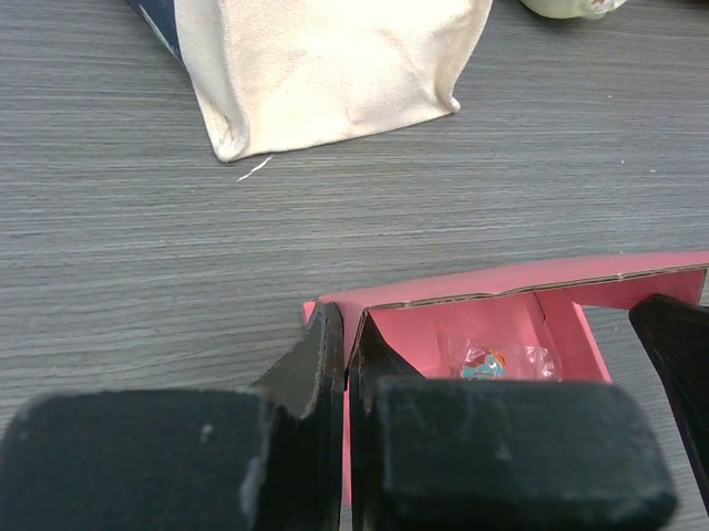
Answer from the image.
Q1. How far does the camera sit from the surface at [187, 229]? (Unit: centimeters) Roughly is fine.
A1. approximately 22cm

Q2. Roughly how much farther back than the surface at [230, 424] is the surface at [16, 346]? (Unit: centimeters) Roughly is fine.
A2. approximately 15cm

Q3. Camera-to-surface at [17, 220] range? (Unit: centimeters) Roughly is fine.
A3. approximately 20cm

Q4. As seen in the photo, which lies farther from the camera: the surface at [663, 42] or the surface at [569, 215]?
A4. the surface at [663, 42]

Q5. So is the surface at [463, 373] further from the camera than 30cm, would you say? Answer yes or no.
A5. no

